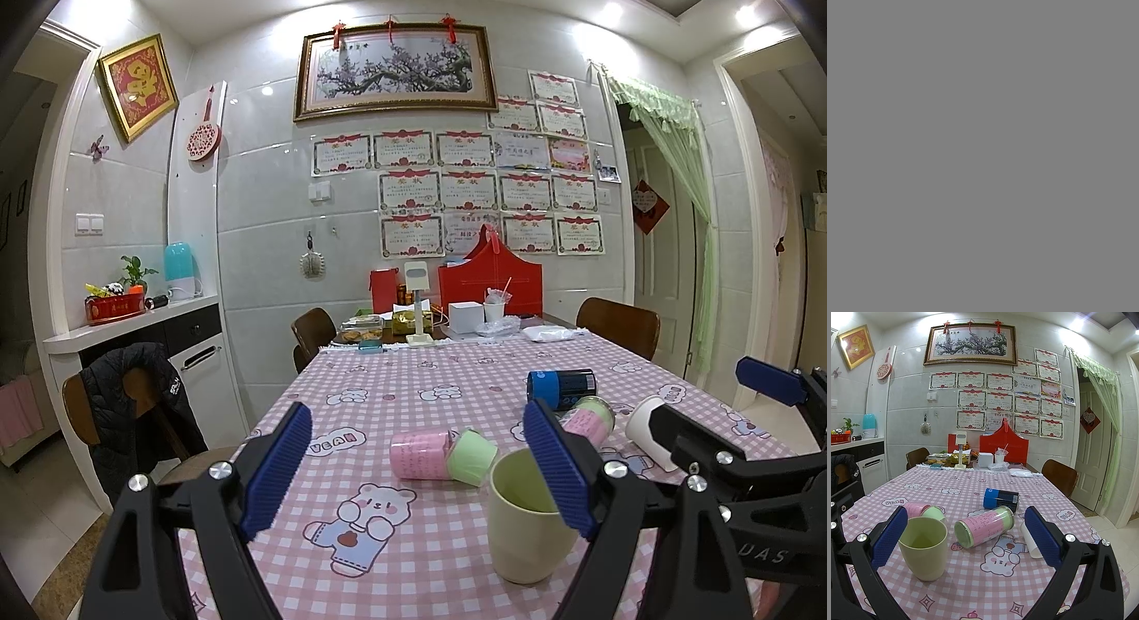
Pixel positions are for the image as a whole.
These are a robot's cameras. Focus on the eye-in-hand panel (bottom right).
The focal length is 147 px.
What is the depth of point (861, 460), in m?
1.16
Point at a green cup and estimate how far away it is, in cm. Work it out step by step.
Position in the image: (928, 510)
Endpoints: (924, 510), (944, 515)
Span in pixels = sqrt((944 - 924)^2 + (515 - 510)^2) = 21 px
Real span: about 4.9 cm
Distance = focal length * real span / span in pixels = 147 * 4.9 / 21 = 34.3 cm
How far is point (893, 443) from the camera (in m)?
1.53
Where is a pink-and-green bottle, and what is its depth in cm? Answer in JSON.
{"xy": [985, 528], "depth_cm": 28.9}
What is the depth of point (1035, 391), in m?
1.21
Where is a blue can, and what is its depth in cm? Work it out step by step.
Position in the image: (1000, 498)
Endpoints: (983, 498), (1019, 503)
Span in pixels = sqrt((1019 - 983)^2 + (503 - 498)^2) = 36 px
Real span: about 11.3 cm
Distance = focal length * real span / span in pixels = 147 * 11.3 / 36 = 46.1 cm
